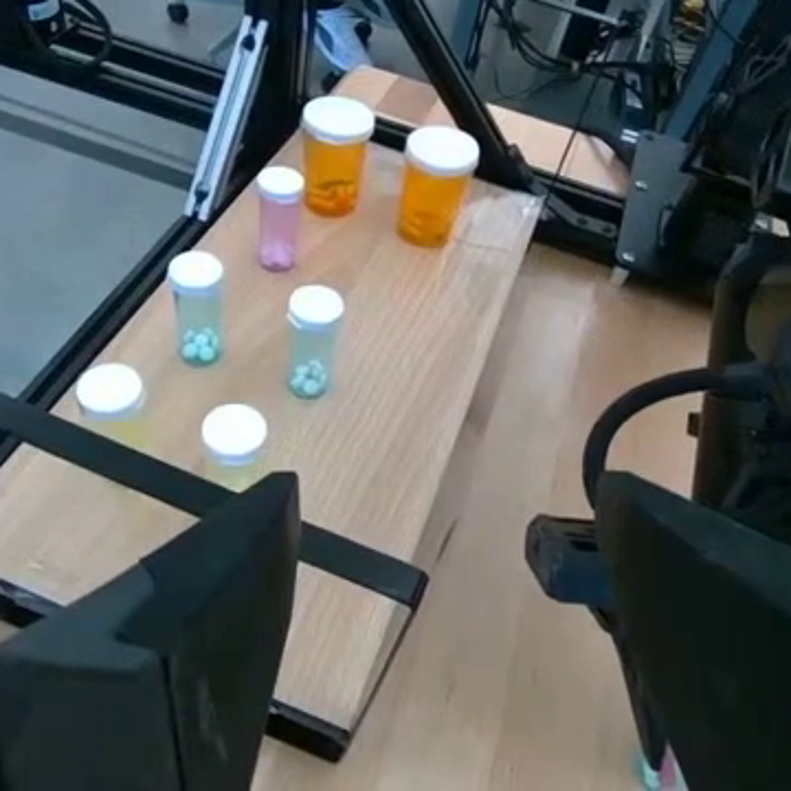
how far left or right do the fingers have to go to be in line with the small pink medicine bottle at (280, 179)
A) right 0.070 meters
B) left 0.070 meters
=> B)
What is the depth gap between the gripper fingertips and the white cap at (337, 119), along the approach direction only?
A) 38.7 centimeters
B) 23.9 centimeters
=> A)
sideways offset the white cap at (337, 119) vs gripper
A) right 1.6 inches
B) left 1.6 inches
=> B)
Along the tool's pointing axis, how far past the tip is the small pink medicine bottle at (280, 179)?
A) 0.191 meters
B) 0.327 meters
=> B)
